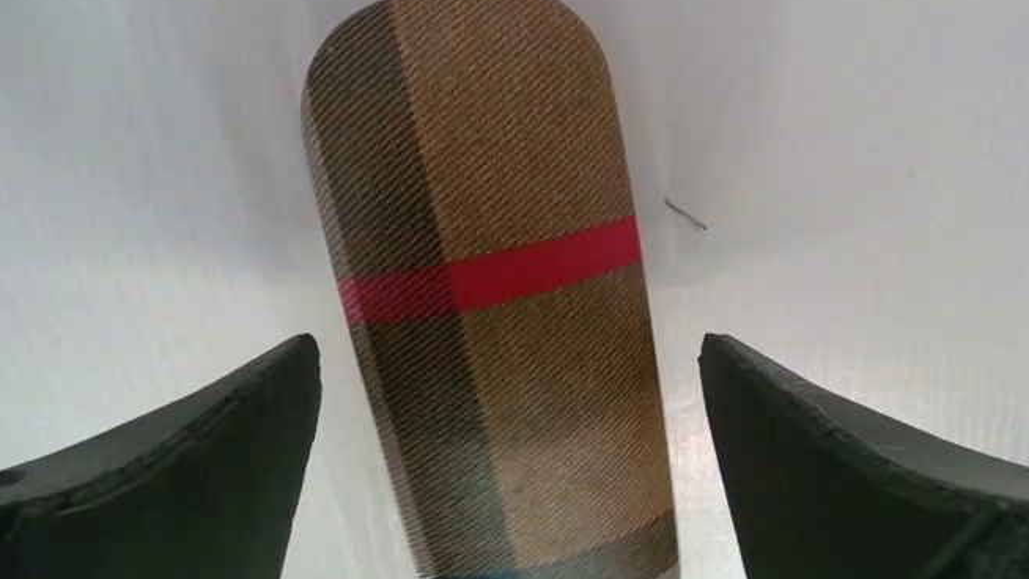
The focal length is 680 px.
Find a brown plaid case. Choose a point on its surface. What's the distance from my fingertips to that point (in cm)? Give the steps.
Where the fingertips would meet: pixel (510, 351), depth ~ 14.9 cm
Brown plaid case: pixel (461, 131), depth ~ 12.1 cm
Forward = object depth - fingertip depth = 12.1 - 14.9 = -2.8 cm
Right of the fingertips ~ -0.8 cm
Down from the fingertips ~ -4.2 cm
Total distance = sqrt(forward**2 + right**2 + down**2) = sqrt((-2.8)**2 + (-0.8)**2 + (-4.2)**2) = 5.1 cm
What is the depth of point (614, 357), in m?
0.136
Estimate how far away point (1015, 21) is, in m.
0.143
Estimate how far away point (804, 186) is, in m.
0.156
